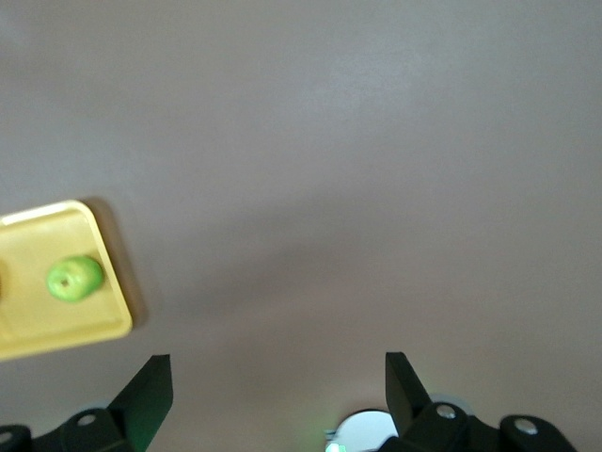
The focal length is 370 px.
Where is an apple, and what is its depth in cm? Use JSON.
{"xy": [76, 279], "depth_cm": 61.0}
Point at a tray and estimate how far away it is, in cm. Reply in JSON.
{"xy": [38, 245], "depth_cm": 66.9}
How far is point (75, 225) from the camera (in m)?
0.654
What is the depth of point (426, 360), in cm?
67.9
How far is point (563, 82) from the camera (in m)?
0.549
